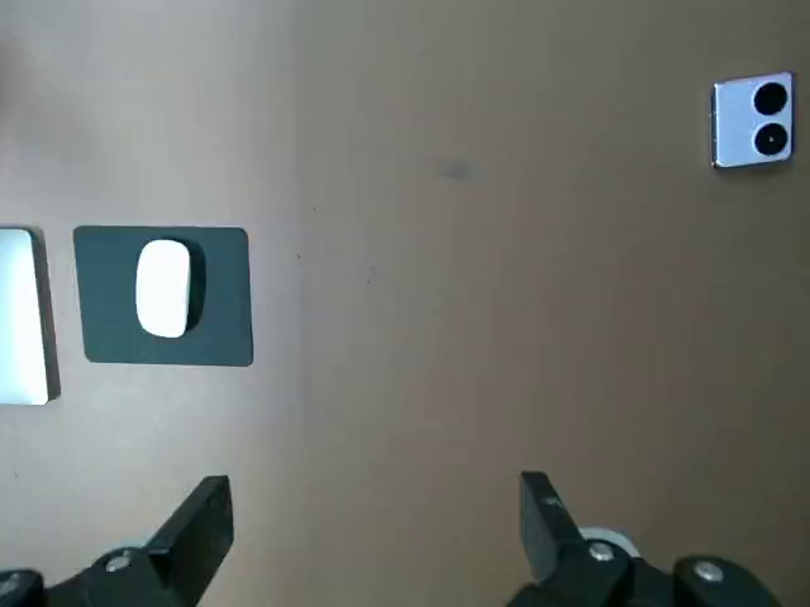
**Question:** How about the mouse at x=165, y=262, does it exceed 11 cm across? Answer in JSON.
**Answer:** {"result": false}

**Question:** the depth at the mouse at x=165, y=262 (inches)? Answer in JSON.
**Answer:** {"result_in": 21.7}

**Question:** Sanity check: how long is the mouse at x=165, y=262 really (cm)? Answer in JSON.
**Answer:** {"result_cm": 11.3}

